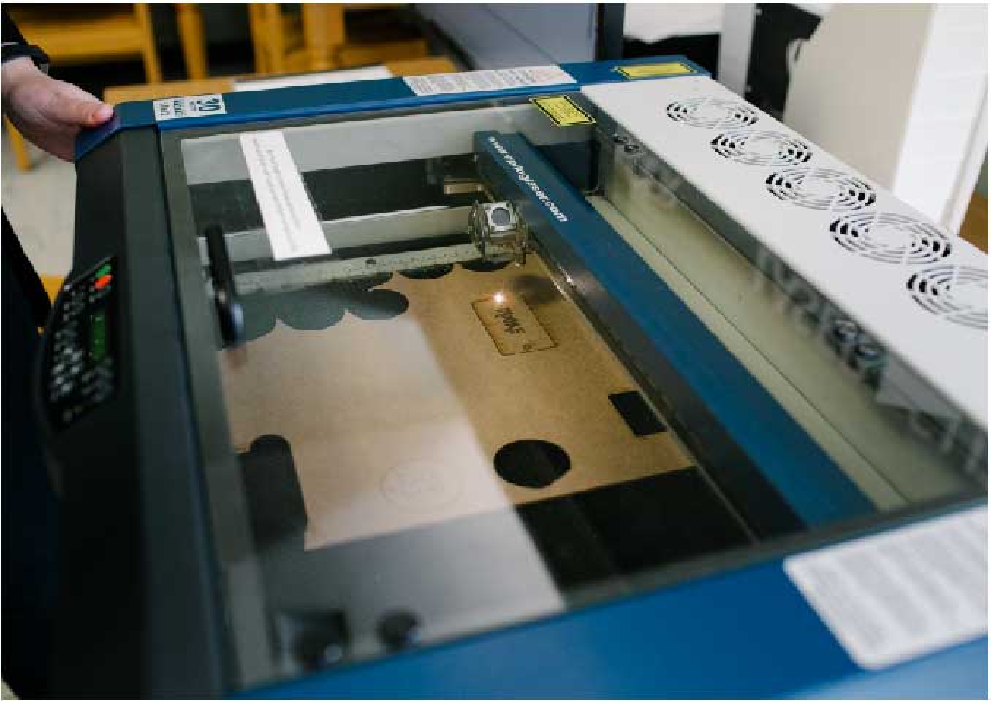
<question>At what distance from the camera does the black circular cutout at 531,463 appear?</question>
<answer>About 1.11 metres</answer>
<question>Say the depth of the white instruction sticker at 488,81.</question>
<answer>About 1.47 metres</answer>
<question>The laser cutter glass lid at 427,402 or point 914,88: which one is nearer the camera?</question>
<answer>The laser cutter glass lid at 427,402</answer>
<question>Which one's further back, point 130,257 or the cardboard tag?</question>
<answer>The cardboard tag</answer>
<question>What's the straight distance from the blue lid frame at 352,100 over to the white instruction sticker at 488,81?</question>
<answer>About 0.16 metres</answer>
